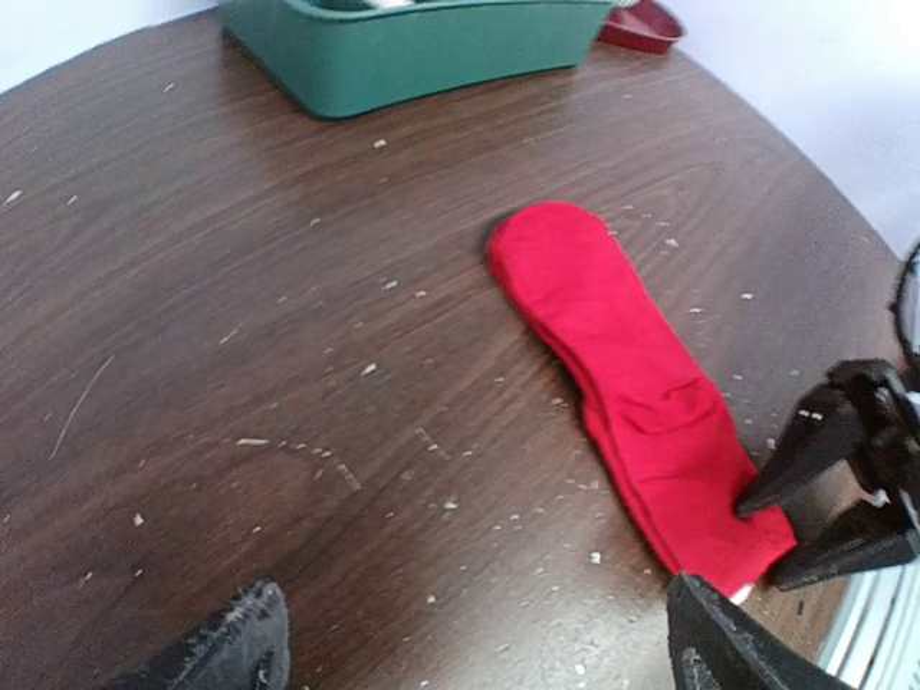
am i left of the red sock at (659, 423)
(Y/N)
Y
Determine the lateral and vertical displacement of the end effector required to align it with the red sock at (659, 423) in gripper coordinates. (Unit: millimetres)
You'd move 89 millimetres right and 37 millimetres down.
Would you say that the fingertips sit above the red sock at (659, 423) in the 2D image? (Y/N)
N.
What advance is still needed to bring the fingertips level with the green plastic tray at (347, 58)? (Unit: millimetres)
Roughly 227 millimetres ahead of the tips.
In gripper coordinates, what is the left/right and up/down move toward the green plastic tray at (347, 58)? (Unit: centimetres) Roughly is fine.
Move 8 centimetres left and 15 centimetres up.
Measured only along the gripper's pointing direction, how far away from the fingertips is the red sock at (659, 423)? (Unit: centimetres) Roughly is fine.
Roughly 13 centimetres ahead of the tips.
